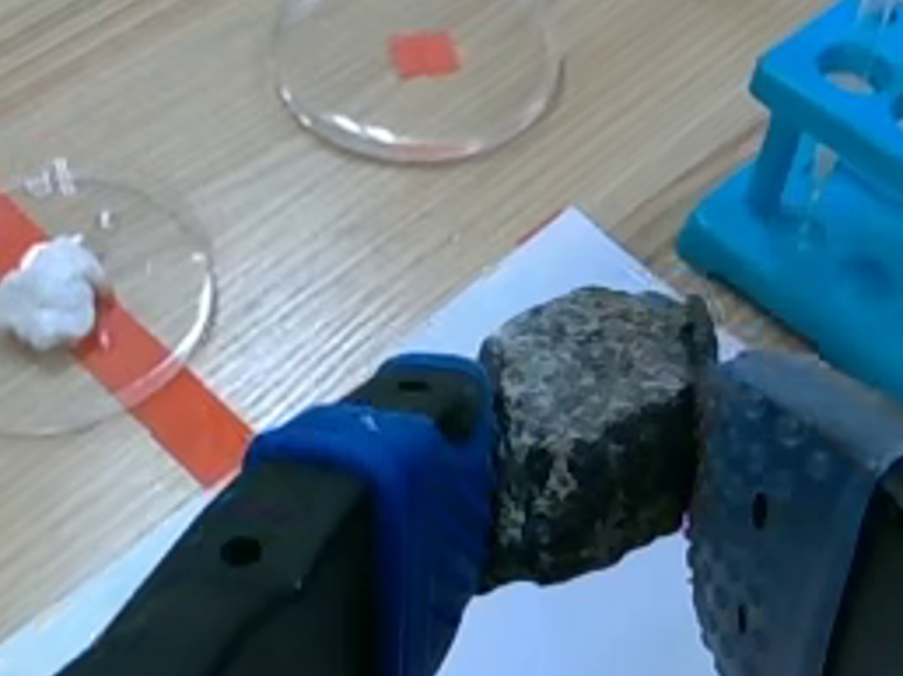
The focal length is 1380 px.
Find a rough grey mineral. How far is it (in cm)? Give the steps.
Location: (593, 376)
Opposite edges: (597, 288), (601, 565)
Size in the image = √((601 − 597)² + (565 − 288)²) = 277 px
Real size ≈ 3.0 cm
Distance = focal length × real size / size in the image = 1380 × 3.0 / 277 = 14.9 cm
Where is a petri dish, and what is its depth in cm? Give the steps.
Location: (414, 54)
Opposite edges: (274, 59), (561, 59)
Size in the image = 561 − 274 = 287 px
Real size ≈ 9.1 cm
Distance = focal length × real size / size in the image = 1380 × 9.1 / 287 = 43.8 cm
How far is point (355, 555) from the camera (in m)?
0.112
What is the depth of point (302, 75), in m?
0.429
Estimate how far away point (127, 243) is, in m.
0.388
